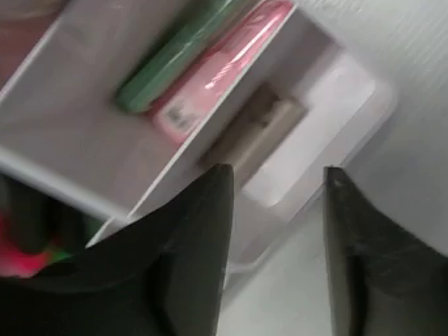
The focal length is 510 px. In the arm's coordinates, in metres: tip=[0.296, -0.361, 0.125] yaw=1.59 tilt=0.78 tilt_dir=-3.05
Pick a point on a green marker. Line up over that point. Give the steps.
Green marker: at (188, 43)
Spot straight below the gripper: (300, 132)
Gap right in the picture ≈ -0.050 m
Gap up in the picture ≈ 0.043 m
Picture right, in the arm's axes = (cos(yaw), sin(yaw)) = (cos(1.59), sin(1.59)) = (-0.019, 1.000)
Picture up, in the arm's axes = (-sin(yaw), cos(yaw)) = (-1.000, -0.019)
Move = gap right × picture right + gap up × picture up = -0.050 × (-0.019, 1.000) + 0.043 × (-1.000, -0.019) = (-0.042, -0.051) m
Target = tip + move = (0.296, -0.361) + (-0.042, -0.051) = (0.254, -0.412) m
Length of the move = √((-0.042)² + (-0.051)²) = 0.066 m
Lined up before moving (within 0.02 m)? 0.066 ≥ 0.02, so no
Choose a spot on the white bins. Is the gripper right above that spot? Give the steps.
White bins: at (363, 101)
Spot straight below the gripper: (300, 132)
Gap right in the picture ≈ 0.030 m
Gap up in the picture ≈ 0.015 m
Picture right, in the arm's axes = (cos(yaw), sin(yaw)) = (cos(1.59), sin(1.59)) = (-0.019, 1.000)
Picture up, in the arm's axes = (-sin(yaw), cos(yaw)) = (-1.000, -0.019)
Move = gap right × picture right + gap up × picture up = 0.030 × (-0.019, 1.000) + 0.015 × (-1.000, -0.019) = (-0.016, 0.030) m
Target = tip + move = (0.296, -0.361) + (-0.016, 0.030) = (0.280, -0.331) m
Length of the move = √((-0.016)² + 0.030²) = 0.034 m
Lined up (within 0.02 m)? 0.034 ≥ 0.02, so no
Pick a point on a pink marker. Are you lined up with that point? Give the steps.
Pink marker: at (224, 64)
Spot straight below the gripper: (300, 132)
Gap right in the picture ≈ -0.036 m
Gap up in the picture ≈ 0.034 m
Picture right, in the arm's axes = (cos(yaw), sin(yaw)) = (cos(1.59), sin(1.59)) = (-0.019, 1.000)
Picture up, in the arm's axes = (-sin(yaw), cos(yaw)) = (-1.000, -0.019)
Move = gap right × picture right + gap up × picture up = -0.036 × (-0.019, 1.000) + 0.034 × (-1.000, -0.019) = (-0.033, -0.037) m
Target = tip + move = (0.296, -0.361) + (-0.033, -0.037) = (0.263, -0.398) m
Length of the move = √((-0.033)² + (-0.037)²) = 0.050 m
Lined up (within 0.02 m)? 0.050 ≥ 0.02, so no
